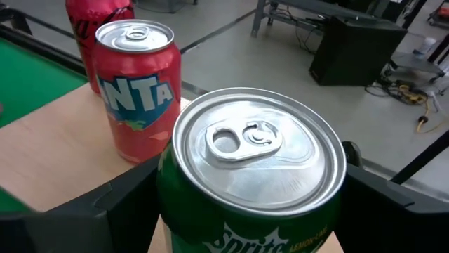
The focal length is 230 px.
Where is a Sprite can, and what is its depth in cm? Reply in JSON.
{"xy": [253, 175], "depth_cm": 6.7}
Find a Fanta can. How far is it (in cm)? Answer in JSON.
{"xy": [137, 88], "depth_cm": 16.1}
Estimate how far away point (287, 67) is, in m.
2.317
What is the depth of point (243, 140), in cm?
7.3
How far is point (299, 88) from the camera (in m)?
2.057
